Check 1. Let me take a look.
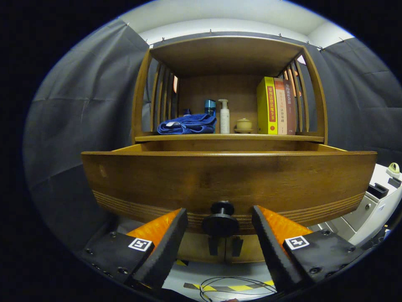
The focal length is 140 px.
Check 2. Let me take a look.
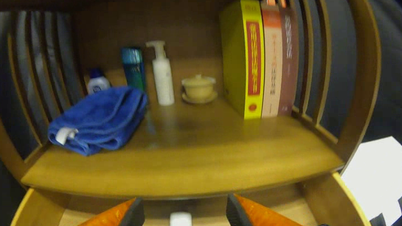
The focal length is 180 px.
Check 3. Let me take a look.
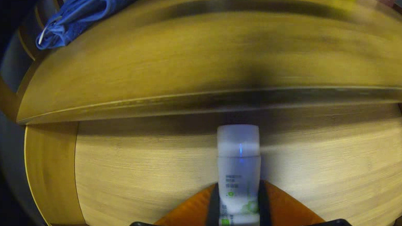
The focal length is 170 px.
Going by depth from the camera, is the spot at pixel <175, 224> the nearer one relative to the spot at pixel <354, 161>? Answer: yep
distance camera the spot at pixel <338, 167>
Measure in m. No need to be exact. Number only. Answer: 0.11
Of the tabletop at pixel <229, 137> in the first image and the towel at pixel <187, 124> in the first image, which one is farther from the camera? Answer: towel
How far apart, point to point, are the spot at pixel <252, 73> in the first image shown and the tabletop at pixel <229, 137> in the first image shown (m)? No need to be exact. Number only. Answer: 0.53
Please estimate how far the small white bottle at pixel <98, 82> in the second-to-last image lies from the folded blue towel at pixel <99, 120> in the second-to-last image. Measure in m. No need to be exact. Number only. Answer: 0.22
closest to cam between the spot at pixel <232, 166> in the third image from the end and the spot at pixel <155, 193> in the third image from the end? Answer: spot at pixel <232, 166> in the third image from the end
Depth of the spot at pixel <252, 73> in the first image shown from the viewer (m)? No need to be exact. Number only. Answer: 0.57
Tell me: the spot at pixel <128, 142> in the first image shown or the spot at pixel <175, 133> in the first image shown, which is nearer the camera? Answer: spot at pixel <175, 133> in the first image shown
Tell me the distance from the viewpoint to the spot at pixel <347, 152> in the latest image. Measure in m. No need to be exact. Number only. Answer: 0.11
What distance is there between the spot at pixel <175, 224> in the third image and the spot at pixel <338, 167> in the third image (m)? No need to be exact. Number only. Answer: 0.15
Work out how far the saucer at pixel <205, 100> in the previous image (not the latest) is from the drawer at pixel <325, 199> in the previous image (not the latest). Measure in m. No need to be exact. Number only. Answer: 0.34
